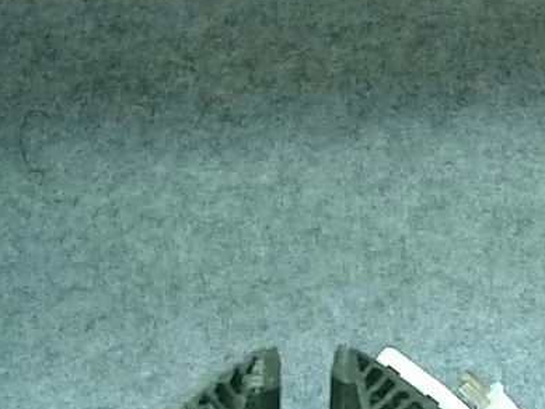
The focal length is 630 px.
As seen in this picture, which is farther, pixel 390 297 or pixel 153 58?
pixel 153 58

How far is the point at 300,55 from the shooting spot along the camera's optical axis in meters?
0.356

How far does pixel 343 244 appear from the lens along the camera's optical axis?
1.050 feet

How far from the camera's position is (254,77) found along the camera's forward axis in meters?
0.352

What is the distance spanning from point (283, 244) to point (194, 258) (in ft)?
0.149

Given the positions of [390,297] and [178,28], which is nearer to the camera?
[390,297]

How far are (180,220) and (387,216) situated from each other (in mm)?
106

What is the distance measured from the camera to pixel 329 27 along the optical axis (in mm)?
362

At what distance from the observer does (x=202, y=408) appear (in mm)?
111

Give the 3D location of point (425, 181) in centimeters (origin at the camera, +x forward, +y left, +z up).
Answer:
(33.0, -8.1, 1.2)

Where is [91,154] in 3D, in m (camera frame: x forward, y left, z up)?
(0.340, 0.093, 0.025)

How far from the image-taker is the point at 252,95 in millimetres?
349

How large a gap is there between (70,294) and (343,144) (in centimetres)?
15.7

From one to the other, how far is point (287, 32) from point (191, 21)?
0.054 metres

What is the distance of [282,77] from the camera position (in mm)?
352

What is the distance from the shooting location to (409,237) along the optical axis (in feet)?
1.051

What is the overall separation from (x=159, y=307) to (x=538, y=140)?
0.718ft

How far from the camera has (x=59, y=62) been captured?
14.10 inches

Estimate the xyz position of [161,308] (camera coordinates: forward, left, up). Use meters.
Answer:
(0.313, 0.054, -0.051)

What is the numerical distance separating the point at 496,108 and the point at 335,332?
15.3cm

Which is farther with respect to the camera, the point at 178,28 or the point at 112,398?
the point at 178,28
